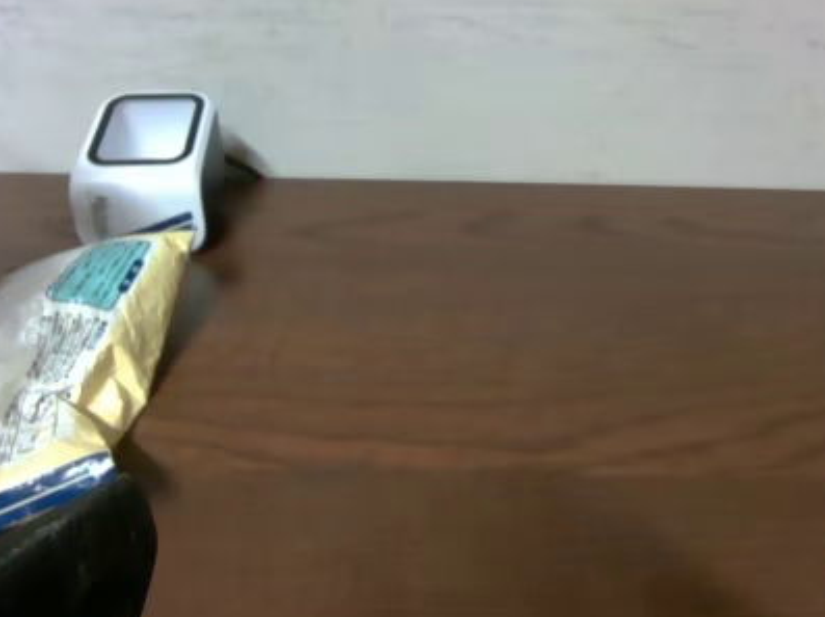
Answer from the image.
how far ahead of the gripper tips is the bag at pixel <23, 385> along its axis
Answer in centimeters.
18.6cm
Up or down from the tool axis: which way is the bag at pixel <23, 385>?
down
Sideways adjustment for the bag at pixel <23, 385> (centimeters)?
left 21.2cm
